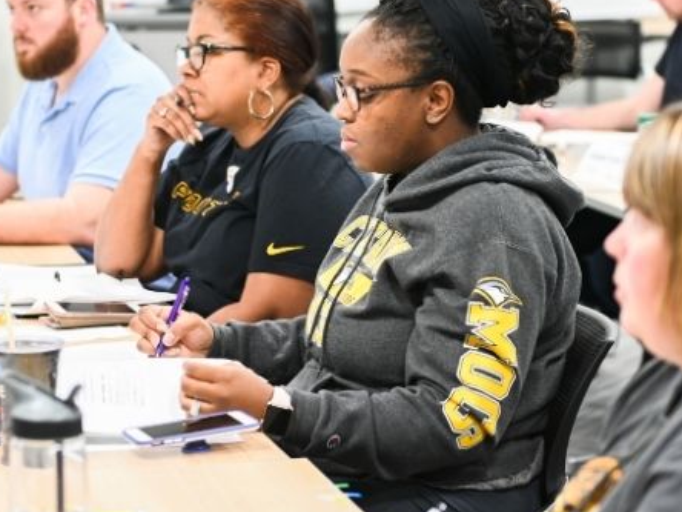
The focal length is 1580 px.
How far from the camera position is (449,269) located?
2.09 meters

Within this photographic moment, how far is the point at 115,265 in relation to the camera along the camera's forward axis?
322 cm

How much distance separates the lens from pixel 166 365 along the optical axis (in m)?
2.29

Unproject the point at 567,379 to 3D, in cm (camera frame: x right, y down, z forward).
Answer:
(31, 17, 216)

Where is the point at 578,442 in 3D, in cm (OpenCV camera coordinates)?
(65, 51, 429)

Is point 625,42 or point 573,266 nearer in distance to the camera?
point 573,266

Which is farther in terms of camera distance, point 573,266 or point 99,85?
point 99,85

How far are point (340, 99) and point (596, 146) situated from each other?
2.35 m

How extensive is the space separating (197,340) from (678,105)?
133 centimetres

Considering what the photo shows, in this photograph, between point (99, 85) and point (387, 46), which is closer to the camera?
point (387, 46)

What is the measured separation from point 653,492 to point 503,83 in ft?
3.86

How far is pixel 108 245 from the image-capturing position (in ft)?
10.6

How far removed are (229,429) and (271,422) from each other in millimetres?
91

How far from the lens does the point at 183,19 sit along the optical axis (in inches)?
238

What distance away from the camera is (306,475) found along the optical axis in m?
1.89

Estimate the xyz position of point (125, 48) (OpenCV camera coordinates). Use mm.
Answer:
(-572, -550, 4194)

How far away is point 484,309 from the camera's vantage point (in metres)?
2.03

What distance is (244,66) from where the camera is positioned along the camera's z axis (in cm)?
293

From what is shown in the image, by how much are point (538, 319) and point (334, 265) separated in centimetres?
40

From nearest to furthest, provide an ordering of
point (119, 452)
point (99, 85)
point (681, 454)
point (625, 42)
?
point (681, 454) → point (119, 452) → point (99, 85) → point (625, 42)

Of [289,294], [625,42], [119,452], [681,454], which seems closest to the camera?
[681,454]

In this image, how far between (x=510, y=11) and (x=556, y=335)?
0.47m

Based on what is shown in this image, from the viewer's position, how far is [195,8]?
299 cm
